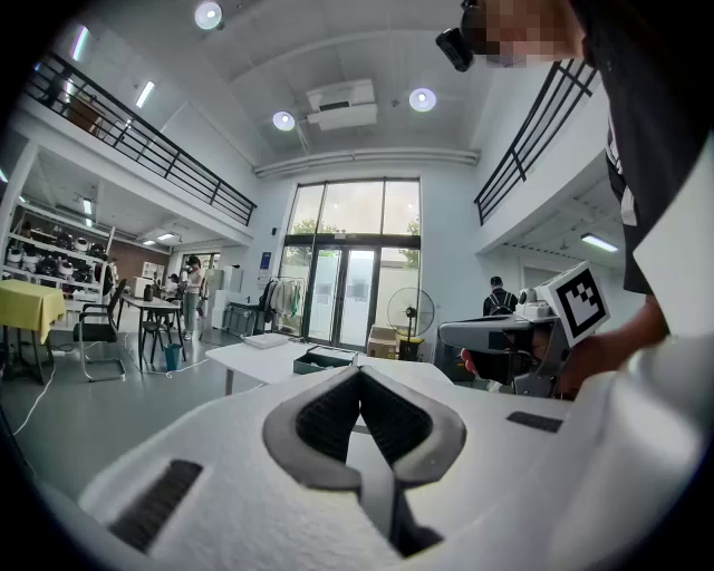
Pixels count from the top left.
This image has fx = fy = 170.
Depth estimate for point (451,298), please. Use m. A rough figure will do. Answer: approximately 3.2 m
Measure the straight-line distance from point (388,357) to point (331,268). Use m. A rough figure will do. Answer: approximately 2.4 m
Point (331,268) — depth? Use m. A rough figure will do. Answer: approximately 4.1 m
